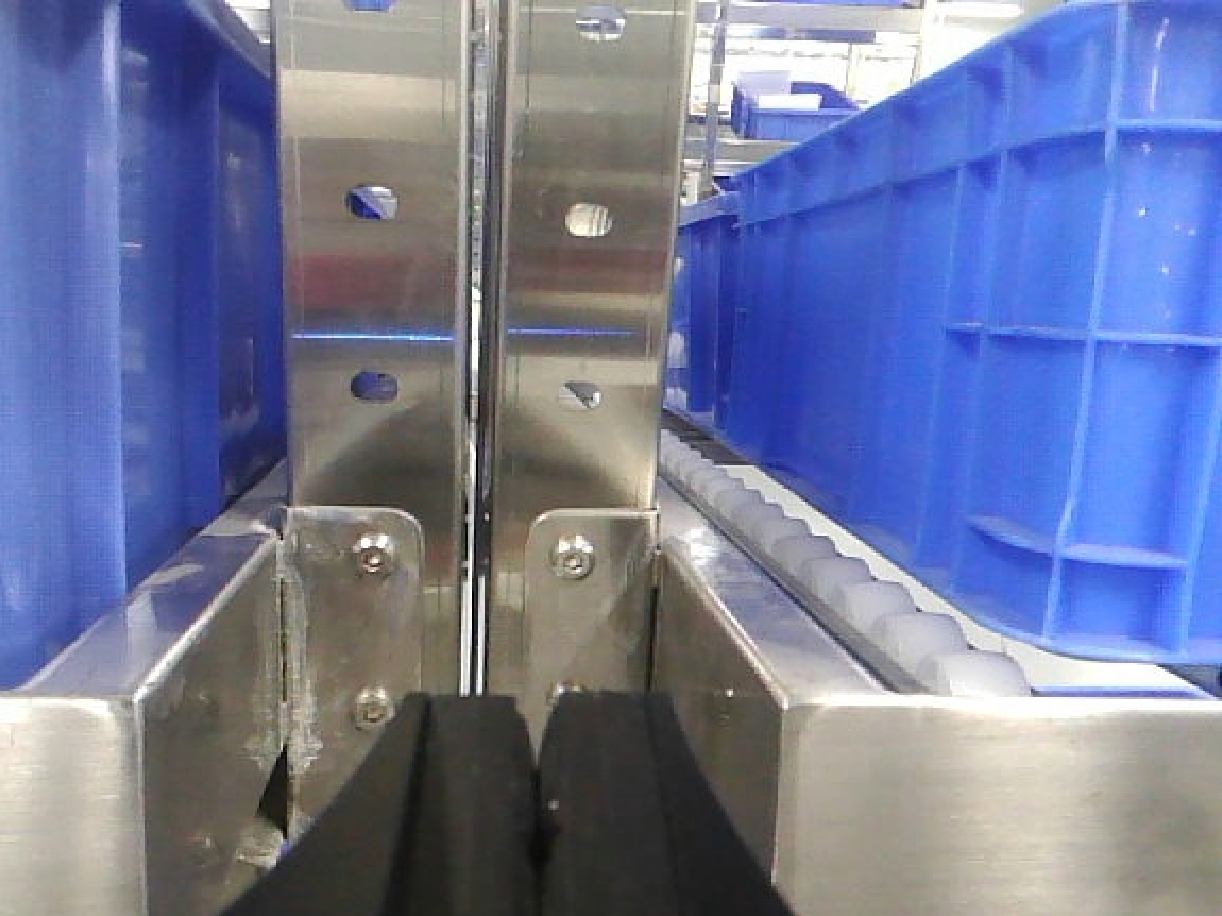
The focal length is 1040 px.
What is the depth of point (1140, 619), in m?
0.269
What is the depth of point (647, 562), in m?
0.309
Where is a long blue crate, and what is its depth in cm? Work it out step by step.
Position in the image: (987, 317)
Opposite edges: (948, 66), (948, 596)
Size in the image = 596 - 66 = 530 px
Physical size ≈ 16.5 cm
Depth = focal length × physical size / size in the image = 1040 × 16.5 / 530 = 32.4 cm
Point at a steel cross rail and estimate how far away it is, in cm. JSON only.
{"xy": [9, 849], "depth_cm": 17.9}
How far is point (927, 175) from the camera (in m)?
0.347
